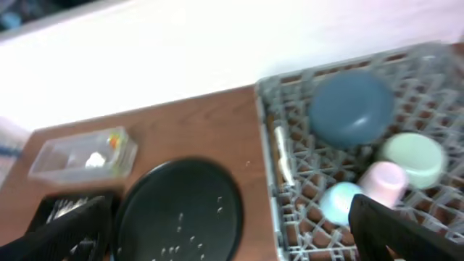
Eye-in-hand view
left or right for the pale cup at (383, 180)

Right

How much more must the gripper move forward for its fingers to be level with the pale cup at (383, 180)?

10.7 inches

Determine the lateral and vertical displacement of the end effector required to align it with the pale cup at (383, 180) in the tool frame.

Right 10.7 inches and down 7.3 inches

